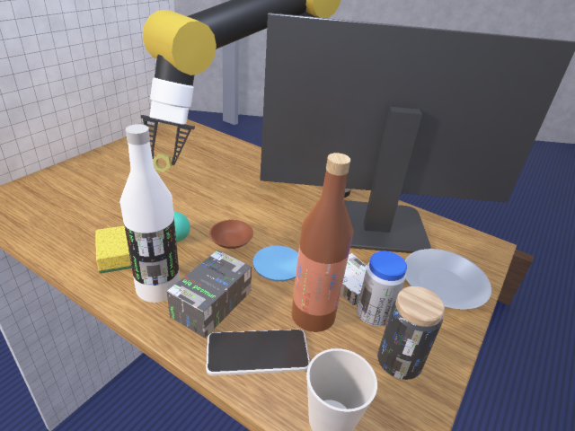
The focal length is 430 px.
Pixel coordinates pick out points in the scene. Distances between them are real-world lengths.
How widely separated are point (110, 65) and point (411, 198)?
212.8 cm

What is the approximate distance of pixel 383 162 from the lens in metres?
0.832

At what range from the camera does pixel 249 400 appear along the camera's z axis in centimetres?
59.9

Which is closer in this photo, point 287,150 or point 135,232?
point 135,232

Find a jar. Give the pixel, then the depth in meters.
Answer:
(411, 332), 0.582 meters

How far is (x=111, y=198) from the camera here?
0.968m

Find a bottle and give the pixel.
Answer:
[148, 222]

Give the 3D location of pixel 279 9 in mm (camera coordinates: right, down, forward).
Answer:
(-15, -399, 830)

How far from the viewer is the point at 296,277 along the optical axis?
674mm

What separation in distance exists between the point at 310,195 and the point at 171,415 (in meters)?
0.989

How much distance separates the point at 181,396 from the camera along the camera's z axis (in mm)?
1559

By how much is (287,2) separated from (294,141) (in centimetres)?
27.0

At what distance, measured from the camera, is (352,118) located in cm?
81.0

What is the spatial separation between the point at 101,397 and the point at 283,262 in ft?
3.639

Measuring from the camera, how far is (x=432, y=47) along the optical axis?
2.399 feet

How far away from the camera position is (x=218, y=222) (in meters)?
0.891

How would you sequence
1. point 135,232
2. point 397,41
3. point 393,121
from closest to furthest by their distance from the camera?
point 135,232
point 397,41
point 393,121

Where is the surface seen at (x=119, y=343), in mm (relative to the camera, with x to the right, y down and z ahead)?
(-608, 462, 1549)

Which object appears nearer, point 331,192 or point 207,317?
point 331,192
